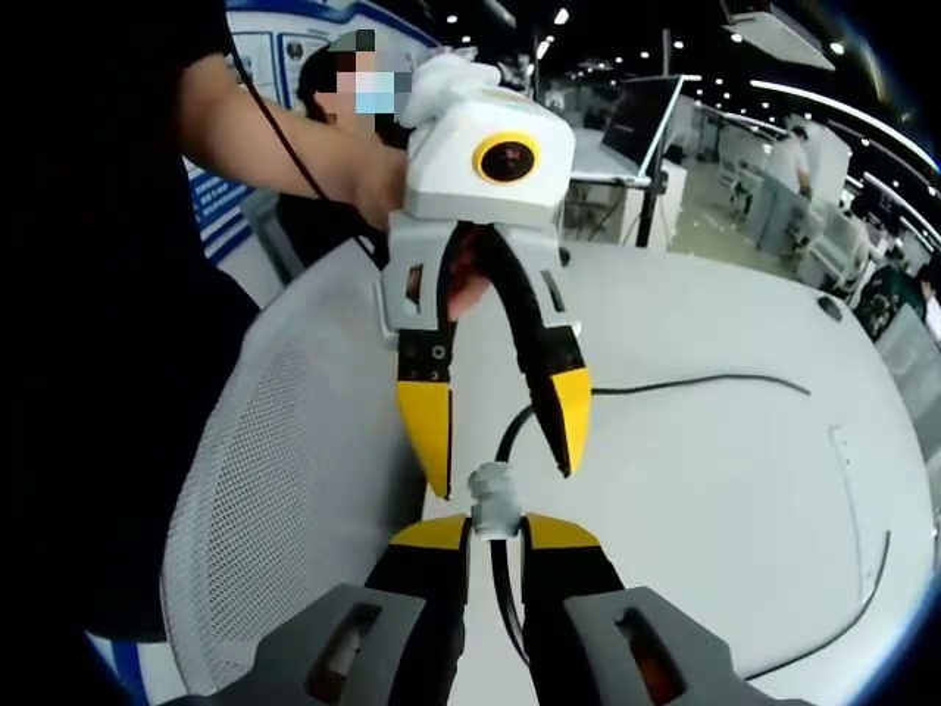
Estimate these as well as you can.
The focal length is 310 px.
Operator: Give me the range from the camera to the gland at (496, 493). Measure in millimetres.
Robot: 113 mm
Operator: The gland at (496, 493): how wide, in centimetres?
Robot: 1.8 cm
